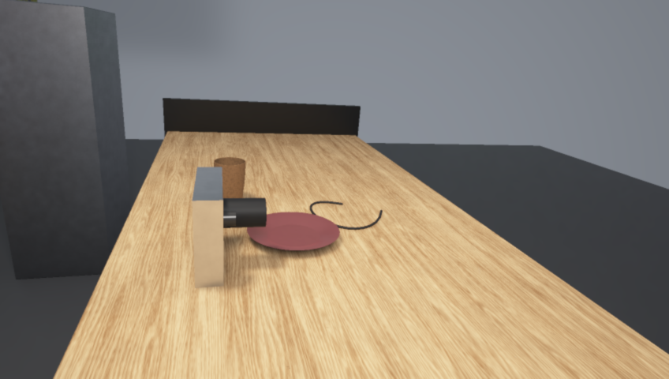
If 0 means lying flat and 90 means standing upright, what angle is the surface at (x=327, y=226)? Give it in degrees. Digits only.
16
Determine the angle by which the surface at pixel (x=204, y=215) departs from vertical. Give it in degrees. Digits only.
0
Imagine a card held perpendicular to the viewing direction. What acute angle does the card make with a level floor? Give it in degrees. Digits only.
71
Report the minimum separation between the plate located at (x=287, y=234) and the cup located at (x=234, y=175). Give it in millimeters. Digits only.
109
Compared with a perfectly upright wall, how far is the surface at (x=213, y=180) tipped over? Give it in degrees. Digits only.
90
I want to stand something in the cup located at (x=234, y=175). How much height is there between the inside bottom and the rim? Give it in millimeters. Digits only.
90
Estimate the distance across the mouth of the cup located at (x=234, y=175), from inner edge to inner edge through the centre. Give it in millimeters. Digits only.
65
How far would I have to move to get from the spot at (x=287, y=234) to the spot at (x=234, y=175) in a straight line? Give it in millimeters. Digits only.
197
